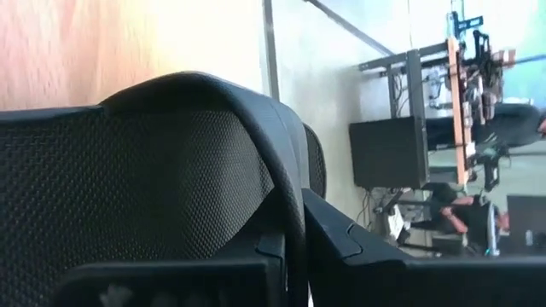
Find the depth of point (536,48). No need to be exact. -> I'd estimate 323 centimetres.
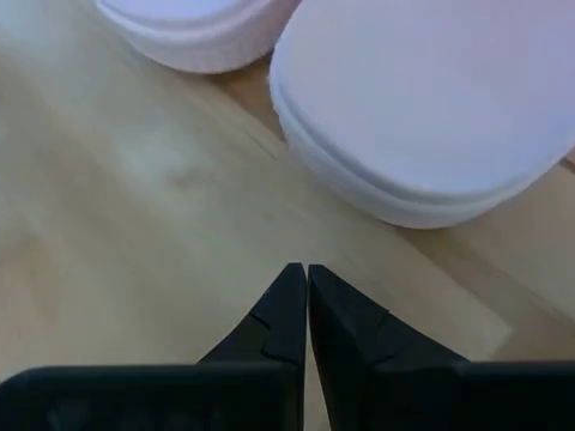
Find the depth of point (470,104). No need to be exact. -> I'd estimate 9 centimetres.
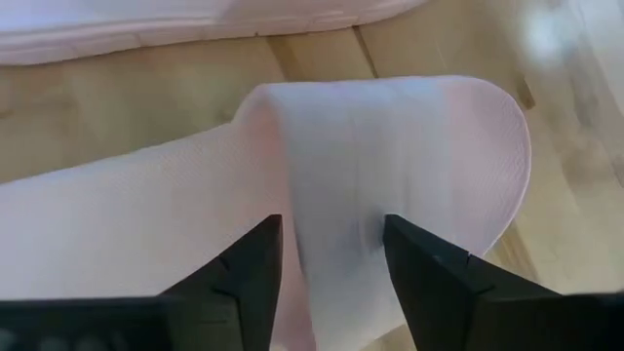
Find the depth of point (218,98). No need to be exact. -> I'd estimate 14 centimetres.
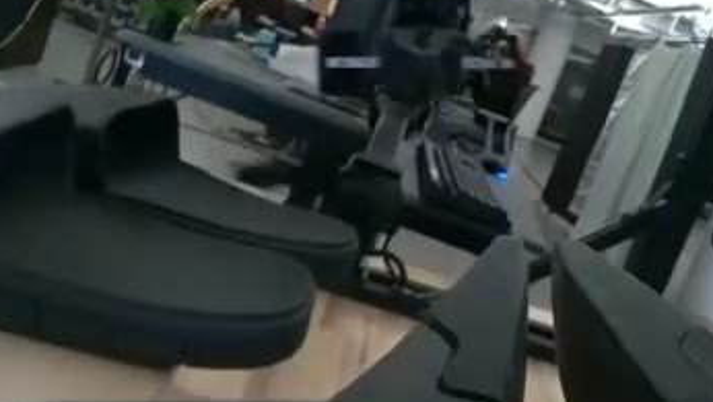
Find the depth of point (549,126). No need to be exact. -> I'd estimate 429 centimetres.
